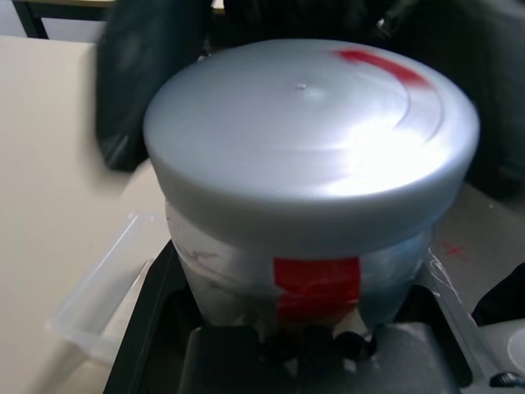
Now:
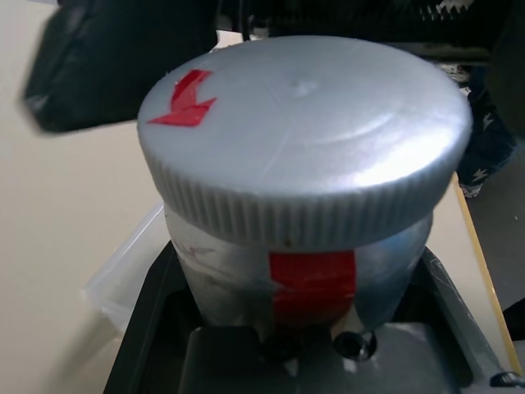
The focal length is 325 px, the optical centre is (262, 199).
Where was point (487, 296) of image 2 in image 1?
hidden
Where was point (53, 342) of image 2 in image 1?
[18, 377]
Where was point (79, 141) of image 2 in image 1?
[44, 165]
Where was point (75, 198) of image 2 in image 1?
[41, 224]
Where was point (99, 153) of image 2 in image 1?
[65, 176]
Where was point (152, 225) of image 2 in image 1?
[120, 247]
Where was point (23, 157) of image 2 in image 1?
out of view
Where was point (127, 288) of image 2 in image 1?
[95, 314]
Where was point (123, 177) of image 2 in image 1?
[90, 199]
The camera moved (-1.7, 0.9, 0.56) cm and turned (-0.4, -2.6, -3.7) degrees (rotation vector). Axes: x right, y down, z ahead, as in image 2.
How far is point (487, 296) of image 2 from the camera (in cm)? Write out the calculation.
Same point in image 1: hidden, so can't triangulate
Estimated depth ≈ 23.8 cm
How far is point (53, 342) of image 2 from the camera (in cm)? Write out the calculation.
Same point in image 1: (18, 377)
Lens distortion: small
Corrected for the turn = (18, 377) rotated by (0.4, 2.6, 3.7) degrees = (31, 353)
Parallax in x = 31 − 53 = -22 px
Pixels from centre = 31 − 262 = -231 px
Depth = (focal length × move right − pixels from centre × move ahead) / parallax = (325 × (-1.7) − (-231) × 0.56) / (-22) = (-552.5 − (-129.36)) / (-22) = -423.14 / (-22) = 19.2 cm
